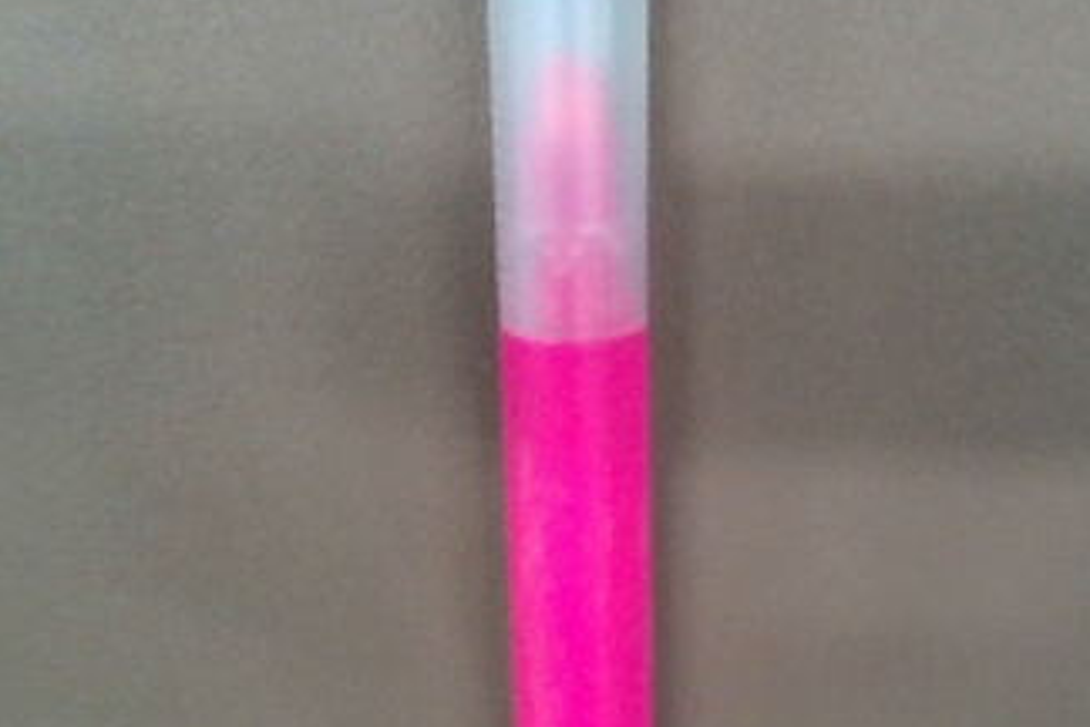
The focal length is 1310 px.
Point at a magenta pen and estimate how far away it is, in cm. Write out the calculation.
Location: (570, 21)
Opposite edges: (509, 537), (646, 536)
Size in the image = √((646 - 509)² + (537 - 536)²) = 137 px
Physical size ≈ 1.4 cm
Depth = focal length × physical size / size in the image = 1310 × 1.4 / 137 = 13.4 cm
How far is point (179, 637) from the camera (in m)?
0.150
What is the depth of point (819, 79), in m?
0.130
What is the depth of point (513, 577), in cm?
14.0
